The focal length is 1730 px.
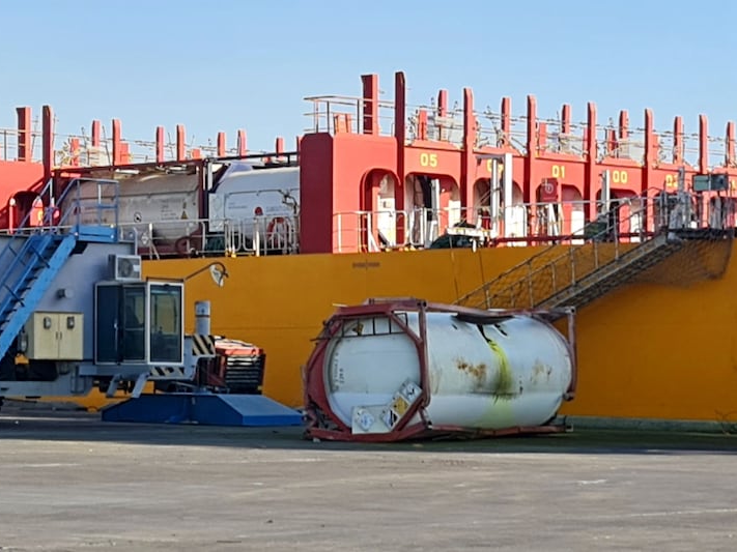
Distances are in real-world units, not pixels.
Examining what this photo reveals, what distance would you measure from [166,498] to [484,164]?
28.9 metres

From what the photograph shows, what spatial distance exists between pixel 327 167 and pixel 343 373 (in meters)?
12.4

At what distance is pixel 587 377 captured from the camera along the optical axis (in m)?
32.1

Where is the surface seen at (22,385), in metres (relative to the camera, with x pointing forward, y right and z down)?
(30.19, -6.03, 1.91)

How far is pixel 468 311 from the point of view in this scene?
2705 centimetres

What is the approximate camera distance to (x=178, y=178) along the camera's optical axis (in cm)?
4532

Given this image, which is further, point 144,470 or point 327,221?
point 327,221

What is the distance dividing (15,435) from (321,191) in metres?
12.4

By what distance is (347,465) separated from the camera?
68.7ft

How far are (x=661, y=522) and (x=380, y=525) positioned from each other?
229cm

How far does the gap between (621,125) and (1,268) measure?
98.6 feet

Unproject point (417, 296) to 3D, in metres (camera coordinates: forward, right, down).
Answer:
(34.99, 0.98, 0.42)

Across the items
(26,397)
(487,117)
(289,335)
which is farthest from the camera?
(487,117)

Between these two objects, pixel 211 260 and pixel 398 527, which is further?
pixel 211 260

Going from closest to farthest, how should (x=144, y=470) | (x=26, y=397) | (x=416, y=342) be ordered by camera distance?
(x=144, y=470) → (x=416, y=342) → (x=26, y=397)

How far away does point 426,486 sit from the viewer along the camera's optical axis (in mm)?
17683

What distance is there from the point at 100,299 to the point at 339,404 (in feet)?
22.9

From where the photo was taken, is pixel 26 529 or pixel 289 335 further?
pixel 289 335

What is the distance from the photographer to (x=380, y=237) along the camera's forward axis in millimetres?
40280

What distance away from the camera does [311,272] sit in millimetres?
36636

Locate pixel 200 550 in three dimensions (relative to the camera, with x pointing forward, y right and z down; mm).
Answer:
(12104, -1173, 1919)

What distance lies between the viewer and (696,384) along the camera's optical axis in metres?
30.5

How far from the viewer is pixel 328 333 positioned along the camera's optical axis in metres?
26.6
